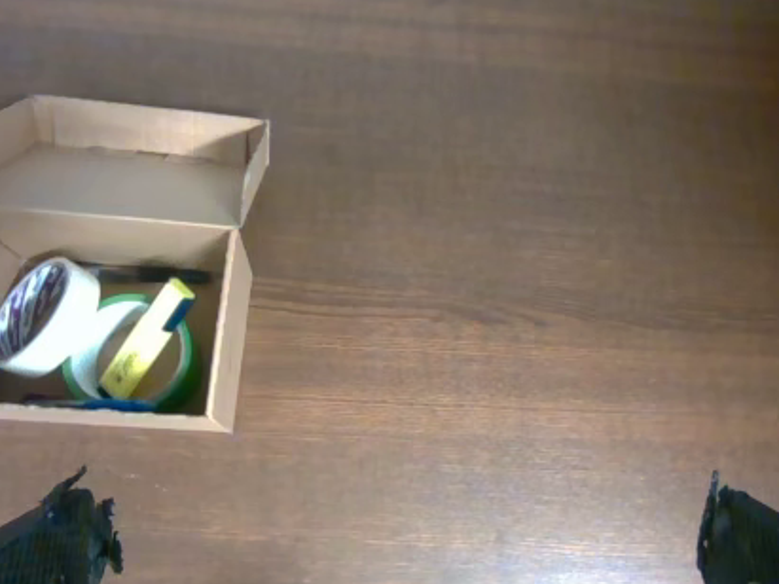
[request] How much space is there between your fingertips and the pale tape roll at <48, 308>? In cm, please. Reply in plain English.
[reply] The pale tape roll at <48, 308> is 43.1 cm away.
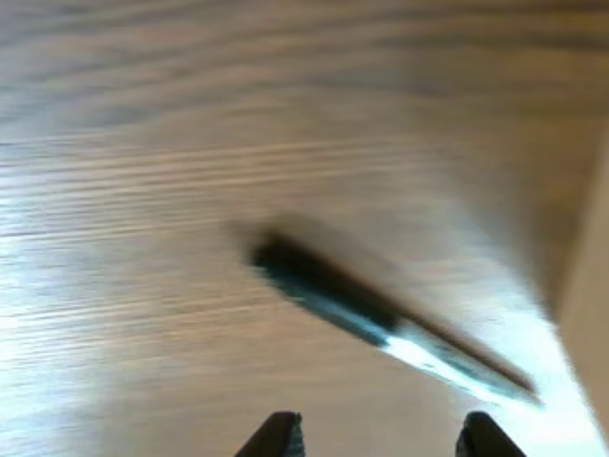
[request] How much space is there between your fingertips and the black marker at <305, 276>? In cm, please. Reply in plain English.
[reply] The black marker at <305, 276> is 7.4 cm away.
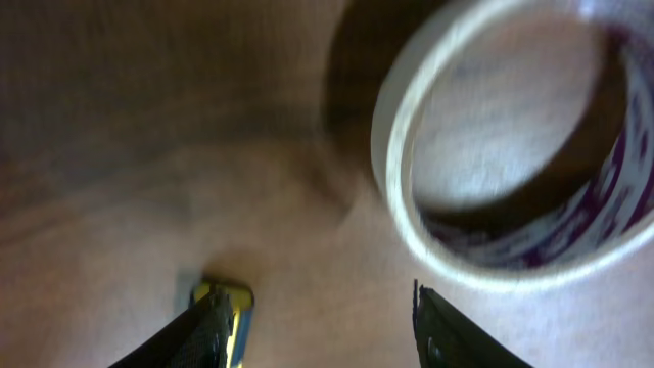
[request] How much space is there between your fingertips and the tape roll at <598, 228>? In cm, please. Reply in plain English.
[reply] The tape roll at <598, 228> is 9.3 cm away.
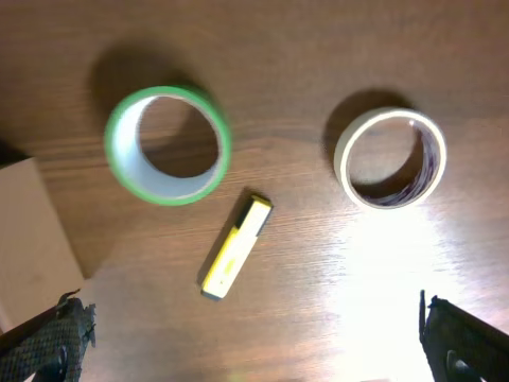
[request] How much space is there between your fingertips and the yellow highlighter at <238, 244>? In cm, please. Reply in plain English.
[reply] The yellow highlighter at <238, 244> is 22.9 cm away.
